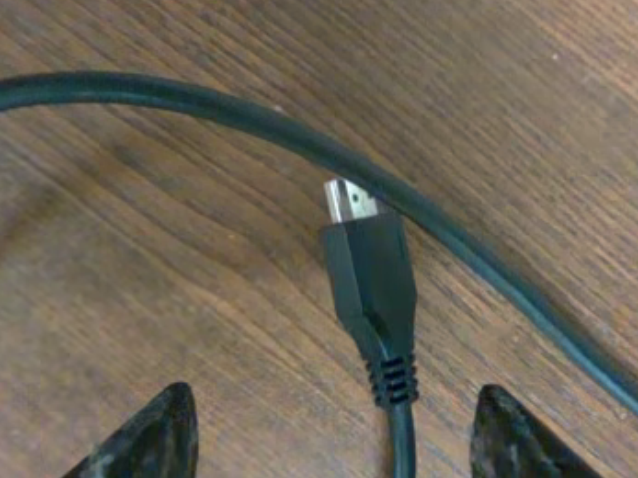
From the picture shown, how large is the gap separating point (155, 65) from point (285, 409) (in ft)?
0.294

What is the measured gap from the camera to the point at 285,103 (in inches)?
5.88

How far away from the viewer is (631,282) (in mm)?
155

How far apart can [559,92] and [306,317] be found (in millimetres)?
90

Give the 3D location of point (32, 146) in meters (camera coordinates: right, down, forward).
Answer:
(-0.069, -0.022, 0.143)

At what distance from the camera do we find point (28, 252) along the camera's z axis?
0.462 ft

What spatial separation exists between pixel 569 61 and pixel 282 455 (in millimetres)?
126

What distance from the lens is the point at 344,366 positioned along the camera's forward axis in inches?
5.74

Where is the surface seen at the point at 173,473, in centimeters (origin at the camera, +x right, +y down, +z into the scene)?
(-2.0, 3.2, 8.3)

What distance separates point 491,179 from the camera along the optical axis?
0.502ft

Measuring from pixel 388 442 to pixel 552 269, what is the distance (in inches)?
2.36

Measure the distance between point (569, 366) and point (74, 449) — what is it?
0.397 ft

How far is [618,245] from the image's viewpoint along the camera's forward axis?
6.10 inches

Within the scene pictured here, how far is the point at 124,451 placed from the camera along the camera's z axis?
0.241 feet

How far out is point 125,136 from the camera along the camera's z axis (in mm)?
145

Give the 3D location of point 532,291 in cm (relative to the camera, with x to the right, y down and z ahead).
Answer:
(5.4, 1.3, 15.0)

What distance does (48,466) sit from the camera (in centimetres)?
13.8

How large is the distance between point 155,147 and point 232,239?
1.16 inches
